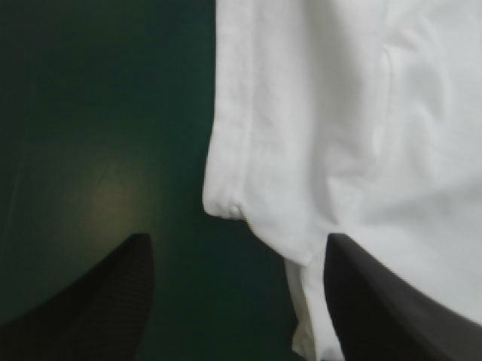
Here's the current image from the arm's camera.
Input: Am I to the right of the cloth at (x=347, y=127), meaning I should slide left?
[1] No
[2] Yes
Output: 1
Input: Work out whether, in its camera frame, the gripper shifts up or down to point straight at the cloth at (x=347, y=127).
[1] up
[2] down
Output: 1
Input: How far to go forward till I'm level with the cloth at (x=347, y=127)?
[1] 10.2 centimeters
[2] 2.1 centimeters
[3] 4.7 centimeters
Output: 1
